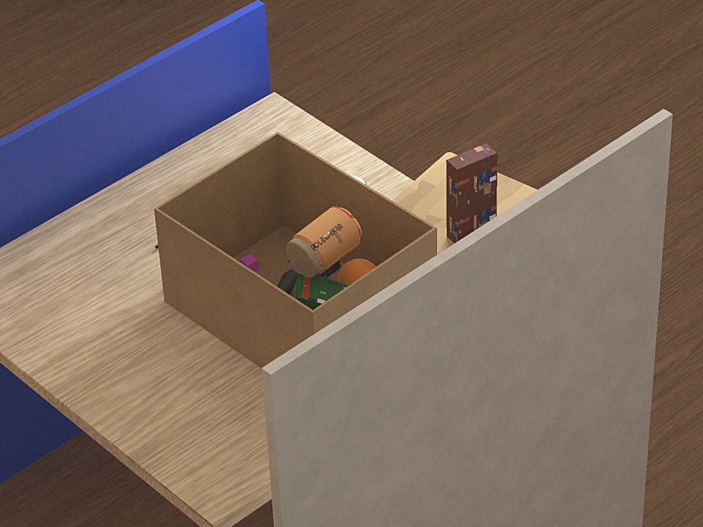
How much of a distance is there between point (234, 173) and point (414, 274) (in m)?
0.752

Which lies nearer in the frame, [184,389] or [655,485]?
[184,389]

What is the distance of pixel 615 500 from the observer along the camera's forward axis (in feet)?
14.316

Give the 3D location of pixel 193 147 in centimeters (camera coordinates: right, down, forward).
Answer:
(-31.0, -22.8, 459.9)

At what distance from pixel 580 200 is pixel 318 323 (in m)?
0.492

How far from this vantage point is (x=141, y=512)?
4.684m

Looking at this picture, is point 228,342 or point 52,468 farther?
point 52,468

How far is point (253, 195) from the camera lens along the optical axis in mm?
4295

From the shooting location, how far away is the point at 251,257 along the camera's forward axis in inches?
169.40

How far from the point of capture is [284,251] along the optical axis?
14.268 ft

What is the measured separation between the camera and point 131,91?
176.12 inches

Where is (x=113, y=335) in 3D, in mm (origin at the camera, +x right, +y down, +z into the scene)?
(-427, 129, 4193)

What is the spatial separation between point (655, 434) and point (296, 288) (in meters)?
1.067

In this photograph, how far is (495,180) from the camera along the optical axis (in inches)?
169.33

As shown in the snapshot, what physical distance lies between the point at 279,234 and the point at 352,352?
892 mm

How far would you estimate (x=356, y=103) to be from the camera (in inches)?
223.87

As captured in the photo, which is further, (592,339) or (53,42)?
(53,42)
